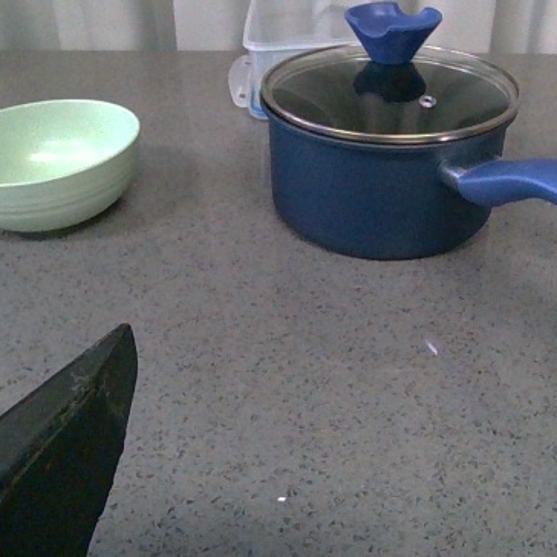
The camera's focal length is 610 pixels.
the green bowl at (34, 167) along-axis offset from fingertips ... 34.4 centimetres
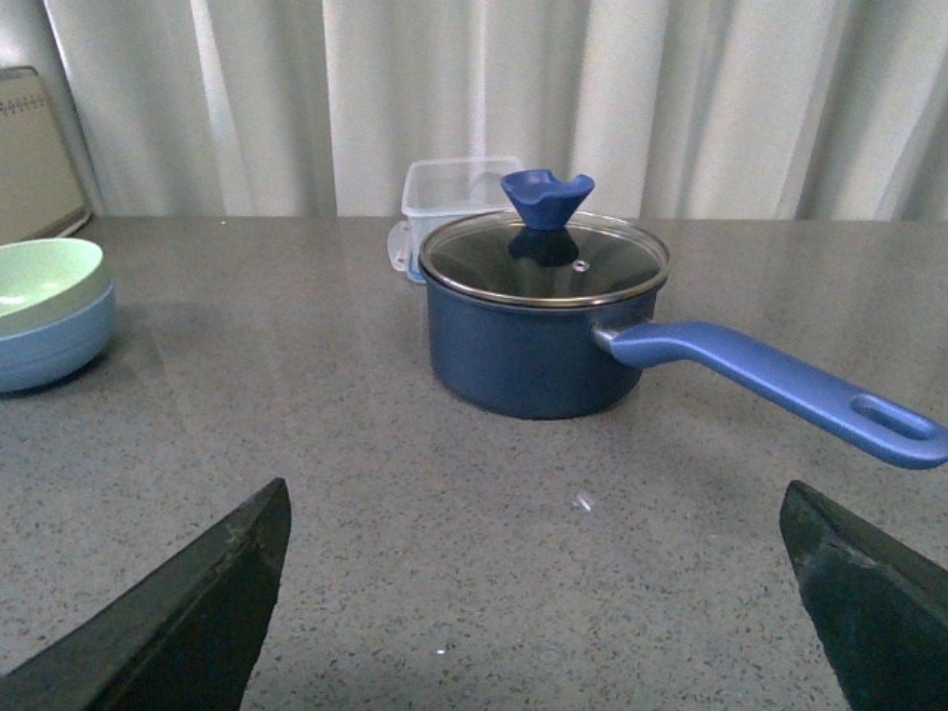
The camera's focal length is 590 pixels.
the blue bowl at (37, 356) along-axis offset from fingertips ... 26.6 centimetres
